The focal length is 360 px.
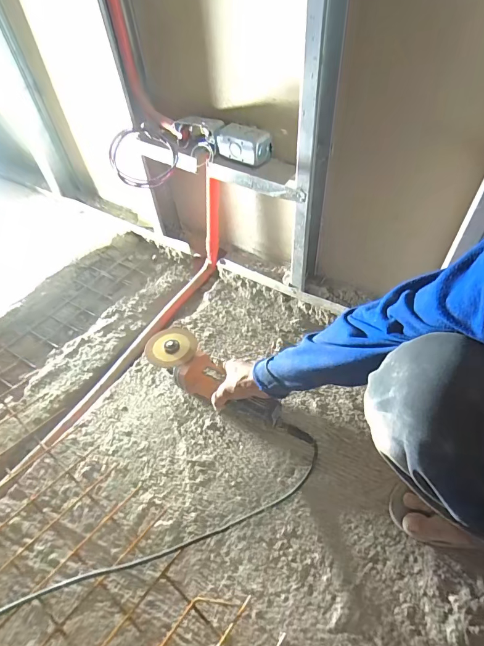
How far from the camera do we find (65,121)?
97.1 cm

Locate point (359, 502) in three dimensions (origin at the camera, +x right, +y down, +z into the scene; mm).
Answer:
(190, 287, 567)

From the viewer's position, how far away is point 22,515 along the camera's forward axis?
59.9 cm

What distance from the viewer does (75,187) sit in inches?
44.14

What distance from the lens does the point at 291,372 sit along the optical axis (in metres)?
0.498

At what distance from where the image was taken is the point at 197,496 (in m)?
0.592

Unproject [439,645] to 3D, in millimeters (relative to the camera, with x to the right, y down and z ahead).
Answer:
(256, 415, 454)

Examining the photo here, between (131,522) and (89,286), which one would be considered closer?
(131,522)

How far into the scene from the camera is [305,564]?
0.522 metres

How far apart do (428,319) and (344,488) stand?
0.396 m

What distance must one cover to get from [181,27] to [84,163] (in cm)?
60.2

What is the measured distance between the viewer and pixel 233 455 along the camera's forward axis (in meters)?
0.631

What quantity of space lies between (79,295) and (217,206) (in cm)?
40.4

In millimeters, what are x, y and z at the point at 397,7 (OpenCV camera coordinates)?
(194, -392, 422)

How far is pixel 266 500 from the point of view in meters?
0.579

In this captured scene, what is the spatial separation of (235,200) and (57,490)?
65.7cm

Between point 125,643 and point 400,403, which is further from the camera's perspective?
point 125,643

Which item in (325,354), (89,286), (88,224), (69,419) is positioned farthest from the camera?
(88,224)

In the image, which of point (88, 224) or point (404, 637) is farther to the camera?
point (88, 224)

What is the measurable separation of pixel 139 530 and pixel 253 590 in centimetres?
19.0

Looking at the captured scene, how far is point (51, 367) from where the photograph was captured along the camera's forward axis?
0.774 metres

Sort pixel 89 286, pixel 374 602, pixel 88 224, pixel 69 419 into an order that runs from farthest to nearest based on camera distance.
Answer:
1. pixel 88 224
2. pixel 89 286
3. pixel 69 419
4. pixel 374 602

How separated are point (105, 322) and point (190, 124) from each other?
18.22 inches
